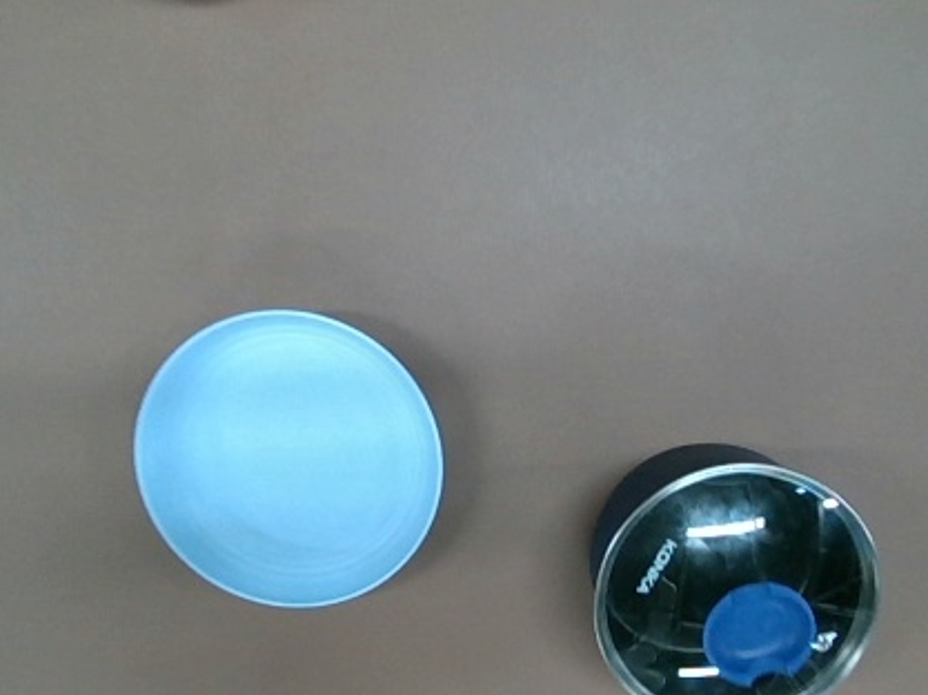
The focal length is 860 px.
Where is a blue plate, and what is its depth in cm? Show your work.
Pixel: (290, 464)
Edge pixels: (136, 458), (441, 458)
Span in the image = 441 - 136 = 305 px
Physical span ≈ 19.9 cm
Distance from the camera = focal length × physical span / span in the image = 860 × 19.9 / 305 = 56.1 cm
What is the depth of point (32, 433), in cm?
58.0
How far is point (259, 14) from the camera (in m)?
0.517
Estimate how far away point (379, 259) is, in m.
0.553
